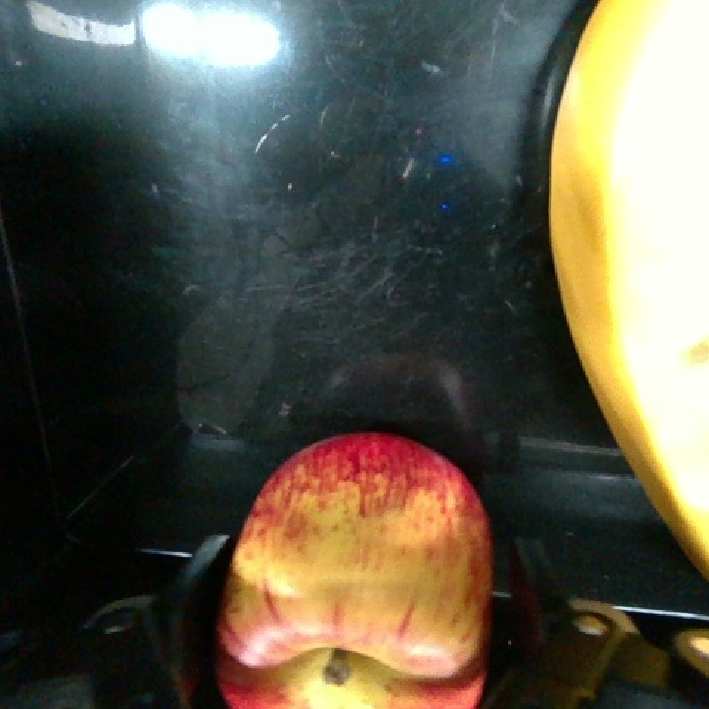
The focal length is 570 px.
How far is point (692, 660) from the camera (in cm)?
9.8
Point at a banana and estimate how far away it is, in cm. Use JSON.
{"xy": [677, 81], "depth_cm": 9.5}
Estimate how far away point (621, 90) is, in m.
0.098
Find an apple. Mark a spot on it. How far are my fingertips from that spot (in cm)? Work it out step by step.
Where the fingertips would meet: pixel (372, 577), depth ≈ 16.4 cm
Apple: pixel (355, 606), depth ≈ 12.2 cm
Ahead = object depth - fingertip depth = 12.2 - 16.4 = -4.2 cm
Right of the fingertips ≈ -0.1 cm
Down from the fingertips ≈ -1.0 cm
Straight-line distance = √(ahead² + right² + down²) = √((-4.2)² + (-0.1)² + (-1.0)²) = 4.3 cm
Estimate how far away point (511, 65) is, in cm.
13.3
